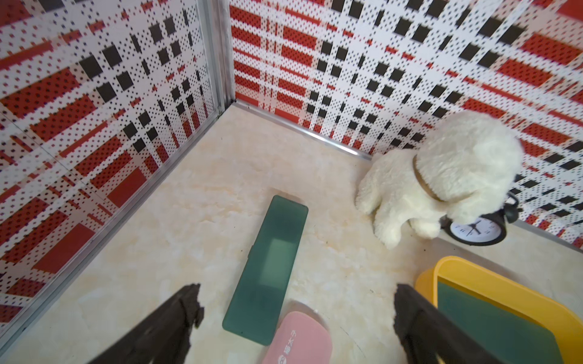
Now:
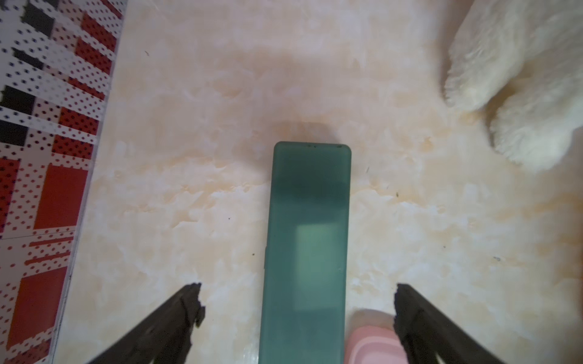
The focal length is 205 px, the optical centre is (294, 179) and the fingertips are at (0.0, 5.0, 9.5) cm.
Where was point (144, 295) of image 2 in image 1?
[163, 255]
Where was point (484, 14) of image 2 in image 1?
[368, 175]
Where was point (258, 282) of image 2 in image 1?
[239, 267]
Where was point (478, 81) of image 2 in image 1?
[366, 199]
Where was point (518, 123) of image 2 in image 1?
[379, 220]
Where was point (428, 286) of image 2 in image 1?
[334, 296]
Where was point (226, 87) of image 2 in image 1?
[255, 166]
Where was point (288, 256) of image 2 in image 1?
[264, 252]
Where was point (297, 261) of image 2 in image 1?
[267, 257]
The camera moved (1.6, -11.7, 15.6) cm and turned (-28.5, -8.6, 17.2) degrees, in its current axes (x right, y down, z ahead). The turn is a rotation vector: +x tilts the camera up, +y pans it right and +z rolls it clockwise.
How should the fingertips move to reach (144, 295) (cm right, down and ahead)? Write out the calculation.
Same point in image 1: (163, 255)
Lens distortion: small
With the camera's turn undone = (163, 255) rotated by (28.5, 8.6, -17.2) degrees = (221, 175)
Shift in y = 175 - 295 = -120 px
Pixels from centre = 175 - 179 = -4 px
Depth = (focal length × move down - pixels from centre × move ahead) / shift = (205 × (-11.7) - (-4) × 15.6) / (-120) = (-2398.5 - (-62.4)) / (-120) = -2336.1 / (-120) = 19.5 cm
Right of the camera ≈ -14.3 cm
Down from the camera ≈ 10.3 cm
Offset = (right, down, depth) - fingertips = (-14.3, 10.3, 19.5) - (0.0, 5.0, 9.5) = (-14.3, 5.3, 10.0) cm
Between the fingers? no
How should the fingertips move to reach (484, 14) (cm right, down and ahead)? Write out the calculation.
Same point in image 1: (368, 175)
Lens distortion: small
With the camera's turn undone = (368, 175) rotated by (28.5, 8.6, -17.2) degrees = (400, 23)
Shift in x = 400 - 484 = -84 px
Pixels from centre = 400 - 294 = 106 px
Depth = (focal length × move right - pixels from centre × move ahead) / shift = (205 × 1.6 - 106 × 15.6) / (-84) = (328 - 1653.6) / (-84) = -1325.6 / (-84) = 15.8 cm
Right of the camera ≈ 14.7 cm
Down from the camera ≈ -12.0 cm
Offset = (right, down, depth) - fingertips = (14.7, -12.0, 15.8) - (0.0, 5.0, 9.5) = (14.7, -17.0, 6.3) cm
Between the fingers? no
